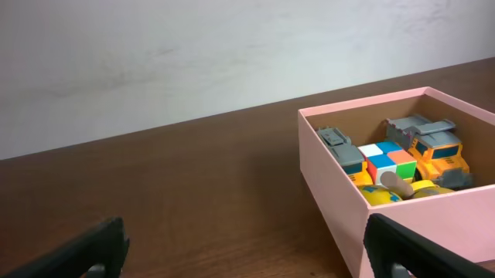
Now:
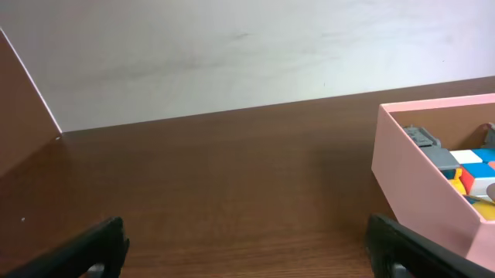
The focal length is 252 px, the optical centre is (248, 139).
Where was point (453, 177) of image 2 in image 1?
[361, 170]
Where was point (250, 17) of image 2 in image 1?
[177, 31]
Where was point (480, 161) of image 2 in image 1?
[381, 152]
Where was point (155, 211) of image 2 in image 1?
hidden
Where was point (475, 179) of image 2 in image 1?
[377, 169]
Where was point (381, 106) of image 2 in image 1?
[299, 111]
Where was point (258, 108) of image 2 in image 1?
[195, 121]
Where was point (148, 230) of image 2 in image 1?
hidden
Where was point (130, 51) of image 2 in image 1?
[45, 70]
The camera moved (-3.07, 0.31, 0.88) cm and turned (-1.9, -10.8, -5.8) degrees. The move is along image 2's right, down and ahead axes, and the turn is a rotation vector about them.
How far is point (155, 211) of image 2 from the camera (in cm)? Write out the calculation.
Match in image 1: hidden, so can't triangulate
Depth by eye: about 36.0 cm
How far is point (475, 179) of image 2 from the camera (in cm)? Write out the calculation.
Match in image 1: (377, 169)
Lens distortion: small
Corrected for the turn = (377, 169) rotated by (1.9, 10.8, 5.8) degrees = (439, 181)
Shift in x = 439 - 475 = -36 px
Pixels from centre = 439 - 248 = 191 px
Depth = (focal length * move right - pixels from centre * move ahead) / shift = (252 * (-3.07) - 191 * 0.88) / (-36) = (-773.64 - 168.08) / (-36) = -941.72 / (-36) = 26.2 cm
